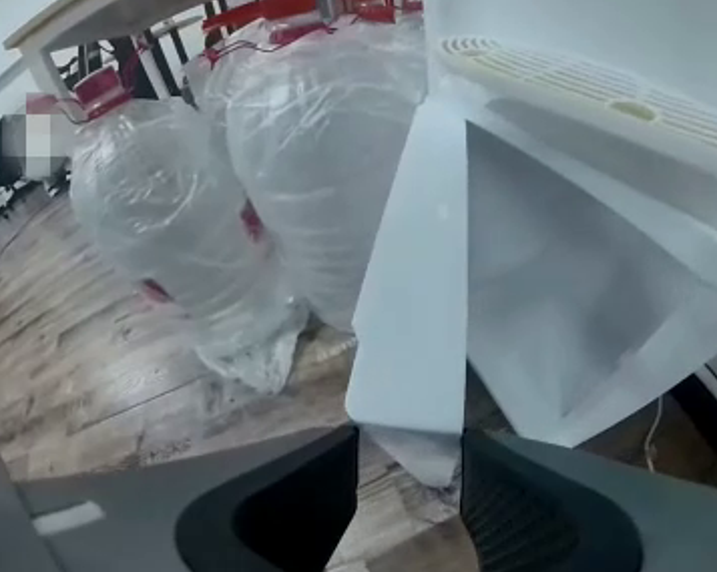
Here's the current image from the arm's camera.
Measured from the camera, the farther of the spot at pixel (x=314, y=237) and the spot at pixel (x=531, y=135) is the spot at pixel (x=314, y=237).
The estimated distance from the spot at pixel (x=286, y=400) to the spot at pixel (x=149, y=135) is forty-four centimetres.
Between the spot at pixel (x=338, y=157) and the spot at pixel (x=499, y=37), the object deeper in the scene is the spot at pixel (x=338, y=157).
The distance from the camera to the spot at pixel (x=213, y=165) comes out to thirty-eight centimetres.
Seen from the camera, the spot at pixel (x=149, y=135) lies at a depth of thirty-three centimetres.
